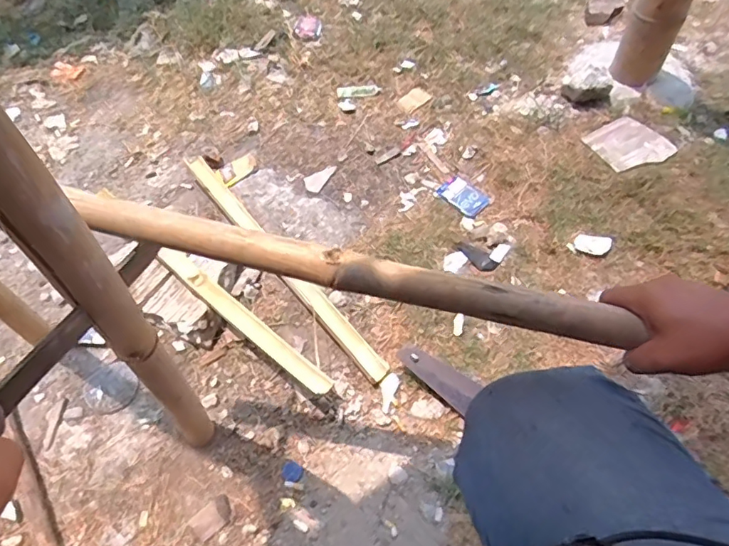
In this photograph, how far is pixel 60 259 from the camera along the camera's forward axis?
0.399 m

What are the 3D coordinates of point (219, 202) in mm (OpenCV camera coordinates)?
(-309, -151, 1095)

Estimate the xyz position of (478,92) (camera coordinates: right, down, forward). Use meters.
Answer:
(0.293, -0.464, 1.315)

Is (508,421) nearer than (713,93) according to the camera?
Yes

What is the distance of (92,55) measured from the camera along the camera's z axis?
141.3 cm

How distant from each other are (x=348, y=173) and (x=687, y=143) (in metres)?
0.783

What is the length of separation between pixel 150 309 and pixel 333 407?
38.5 cm

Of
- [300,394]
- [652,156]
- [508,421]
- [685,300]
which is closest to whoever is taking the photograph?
[685,300]

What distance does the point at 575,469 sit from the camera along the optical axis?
0.448 meters

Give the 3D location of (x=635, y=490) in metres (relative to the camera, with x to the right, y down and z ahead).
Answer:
(0.226, 0.181, 0.428)

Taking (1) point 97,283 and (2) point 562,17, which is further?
(2) point 562,17

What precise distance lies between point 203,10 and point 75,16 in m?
0.385

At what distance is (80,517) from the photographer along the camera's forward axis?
0.792 metres

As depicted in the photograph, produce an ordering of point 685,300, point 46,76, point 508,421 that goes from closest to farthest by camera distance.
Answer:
point 685,300, point 508,421, point 46,76

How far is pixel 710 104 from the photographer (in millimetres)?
1226

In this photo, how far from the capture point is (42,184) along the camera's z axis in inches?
13.72

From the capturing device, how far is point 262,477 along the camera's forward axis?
0.827m

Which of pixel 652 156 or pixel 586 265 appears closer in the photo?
pixel 586 265

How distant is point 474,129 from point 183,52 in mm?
805

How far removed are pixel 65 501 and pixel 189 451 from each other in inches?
7.74

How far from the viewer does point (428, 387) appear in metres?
0.883

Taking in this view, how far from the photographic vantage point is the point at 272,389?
0.918m

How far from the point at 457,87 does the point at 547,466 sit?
108.5 centimetres
